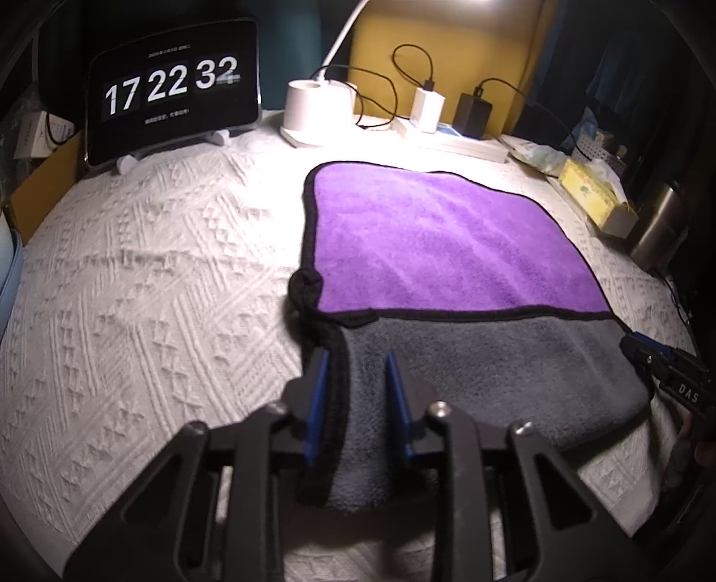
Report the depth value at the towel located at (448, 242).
20.7 cm
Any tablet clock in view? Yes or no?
Yes
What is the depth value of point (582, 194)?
28.8 cm
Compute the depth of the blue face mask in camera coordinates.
Not in view
